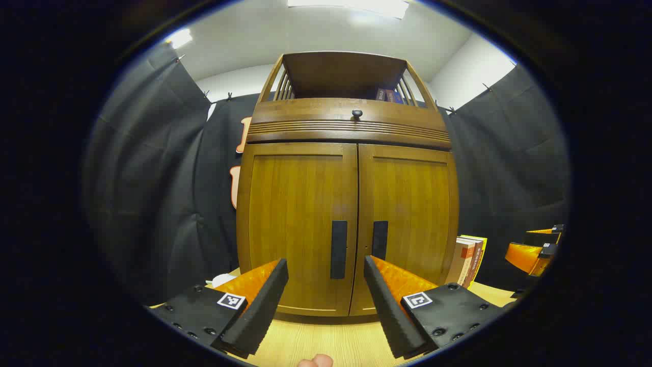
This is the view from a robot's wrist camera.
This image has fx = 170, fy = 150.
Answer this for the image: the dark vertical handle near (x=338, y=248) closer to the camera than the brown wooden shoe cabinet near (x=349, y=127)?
Yes
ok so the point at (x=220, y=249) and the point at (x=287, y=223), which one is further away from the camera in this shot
point at (x=220, y=249)
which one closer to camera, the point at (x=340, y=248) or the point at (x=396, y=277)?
point at (x=396, y=277)
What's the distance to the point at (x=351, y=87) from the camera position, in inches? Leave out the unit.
29.3
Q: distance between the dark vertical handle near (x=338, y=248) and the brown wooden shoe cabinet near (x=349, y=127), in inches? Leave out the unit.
11.9
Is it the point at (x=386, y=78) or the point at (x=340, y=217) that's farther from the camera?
point at (x=386, y=78)
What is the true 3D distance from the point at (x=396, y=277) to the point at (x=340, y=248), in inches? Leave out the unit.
8.3
